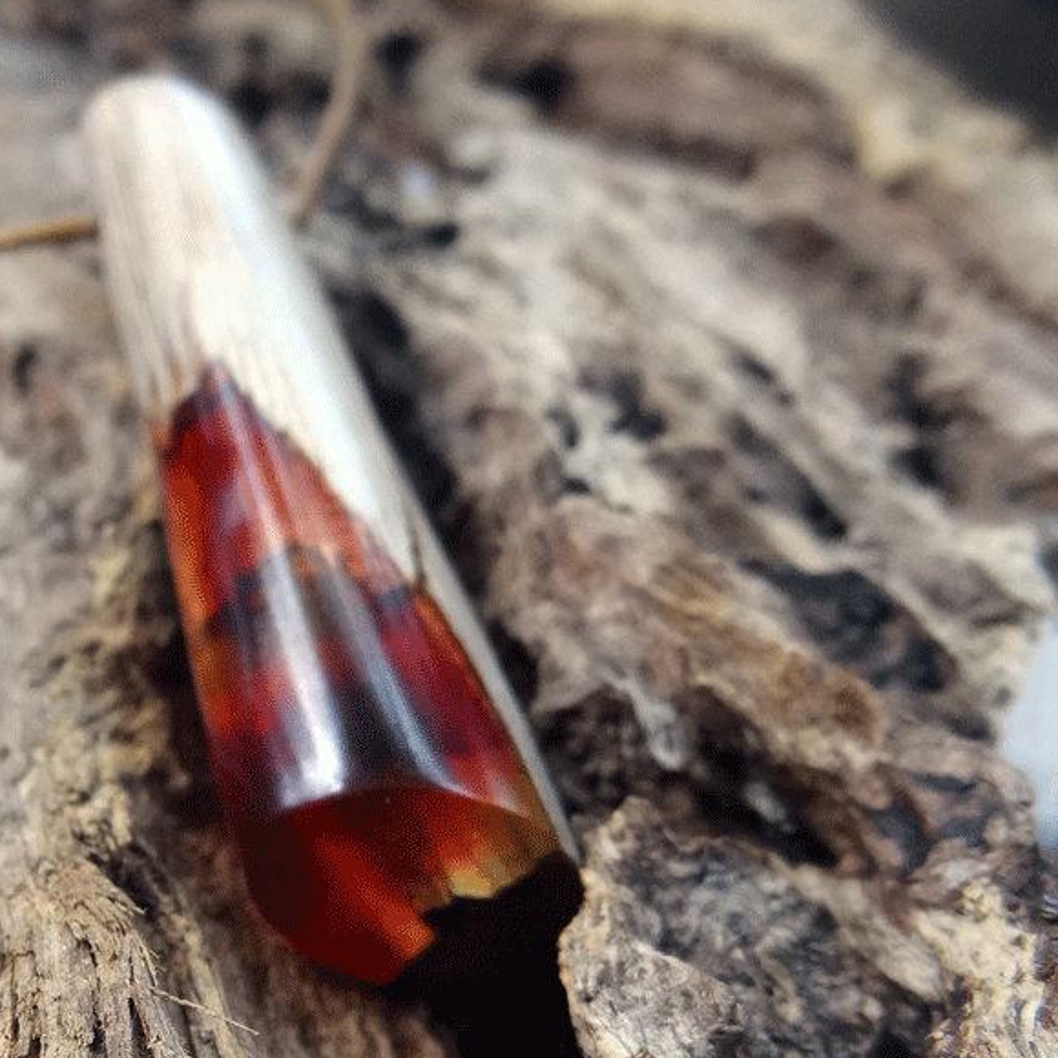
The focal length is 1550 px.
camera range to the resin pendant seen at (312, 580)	2.6 inches.
